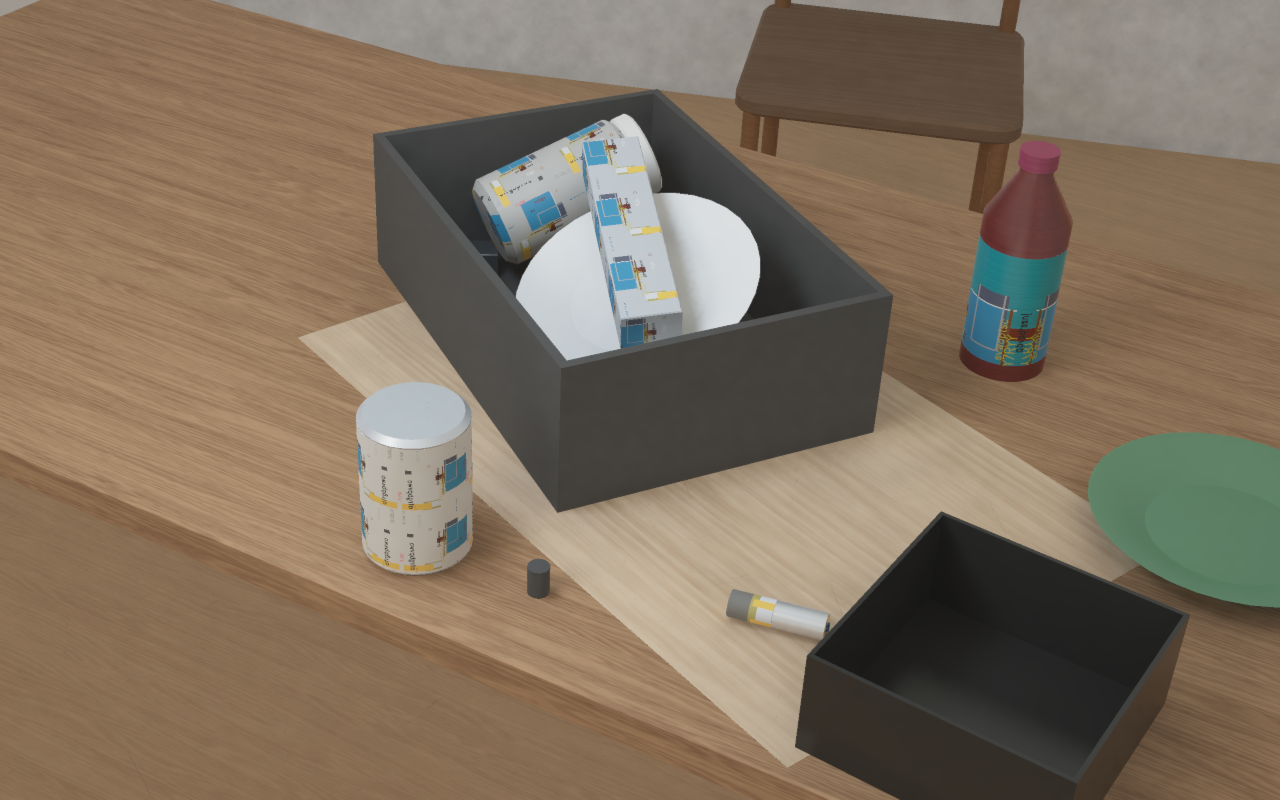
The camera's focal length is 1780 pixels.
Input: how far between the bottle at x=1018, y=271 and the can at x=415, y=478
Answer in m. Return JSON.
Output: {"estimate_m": 0.51}
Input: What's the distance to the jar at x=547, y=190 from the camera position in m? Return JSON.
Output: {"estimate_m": 1.44}
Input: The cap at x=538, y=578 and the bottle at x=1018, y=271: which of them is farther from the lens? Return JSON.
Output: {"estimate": "bottle"}
